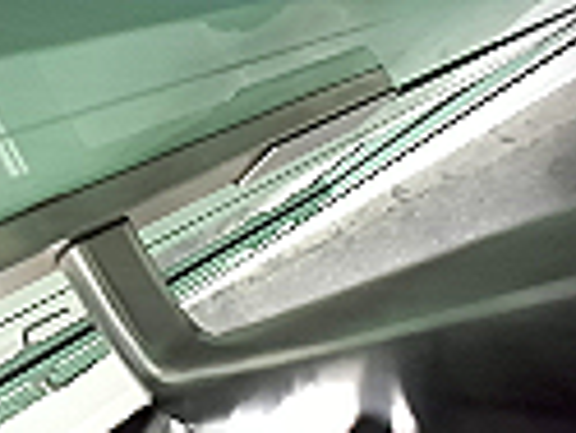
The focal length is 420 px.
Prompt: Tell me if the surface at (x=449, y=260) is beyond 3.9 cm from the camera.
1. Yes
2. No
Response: 1. Yes

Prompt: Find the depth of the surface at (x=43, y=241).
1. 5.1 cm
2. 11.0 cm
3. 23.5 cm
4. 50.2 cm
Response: 2. 11.0 cm

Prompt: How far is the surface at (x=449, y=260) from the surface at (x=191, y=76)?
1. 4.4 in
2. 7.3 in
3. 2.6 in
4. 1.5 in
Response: 3. 2.6 in

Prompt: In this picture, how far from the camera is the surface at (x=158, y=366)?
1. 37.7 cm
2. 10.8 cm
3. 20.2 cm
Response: 2. 10.8 cm

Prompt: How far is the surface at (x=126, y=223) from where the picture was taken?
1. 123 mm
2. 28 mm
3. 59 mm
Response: 1. 123 mm

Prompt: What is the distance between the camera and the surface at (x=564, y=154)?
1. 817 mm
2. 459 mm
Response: 1. 817 mm

